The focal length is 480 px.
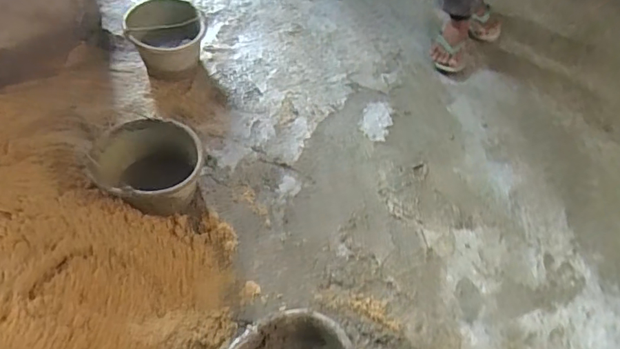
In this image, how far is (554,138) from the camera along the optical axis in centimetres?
135.3

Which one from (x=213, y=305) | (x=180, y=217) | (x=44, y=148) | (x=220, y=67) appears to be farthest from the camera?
(x=220, y=67)

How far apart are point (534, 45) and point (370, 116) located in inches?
26.86

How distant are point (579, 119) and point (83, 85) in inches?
57.65

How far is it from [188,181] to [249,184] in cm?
20.2

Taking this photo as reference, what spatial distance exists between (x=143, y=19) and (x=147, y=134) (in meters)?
0.421

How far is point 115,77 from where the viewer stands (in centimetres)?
146.3

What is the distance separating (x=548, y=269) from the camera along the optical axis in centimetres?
114.4

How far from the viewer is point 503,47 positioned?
1.622m

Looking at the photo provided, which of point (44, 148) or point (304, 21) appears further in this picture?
point (304, 21)

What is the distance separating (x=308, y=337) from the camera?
3.101 feet

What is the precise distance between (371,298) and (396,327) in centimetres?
8.2

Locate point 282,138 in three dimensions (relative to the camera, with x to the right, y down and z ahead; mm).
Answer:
(-80, -104, 1383)

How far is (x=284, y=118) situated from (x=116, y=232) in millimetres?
580

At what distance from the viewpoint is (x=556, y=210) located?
48.78 inches

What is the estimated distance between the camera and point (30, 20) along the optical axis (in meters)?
1.347

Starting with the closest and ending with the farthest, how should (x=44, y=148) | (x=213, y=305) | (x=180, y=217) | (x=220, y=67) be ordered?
1. (x=213, y=305)
2. (x=180, y=217)
3. (x=44, y=148)
4. (x=220, y=67)

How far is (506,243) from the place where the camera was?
46.19 inches

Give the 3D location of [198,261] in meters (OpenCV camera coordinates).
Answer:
(-0.265, 0.207, 1.142)

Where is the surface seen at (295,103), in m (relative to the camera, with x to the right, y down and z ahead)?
(-0.043, -0.215, 1.467)

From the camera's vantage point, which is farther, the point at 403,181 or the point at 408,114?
the point at 408,114

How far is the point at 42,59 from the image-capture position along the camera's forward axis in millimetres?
1382

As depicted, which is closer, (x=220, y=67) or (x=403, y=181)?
(x=403, y=181)
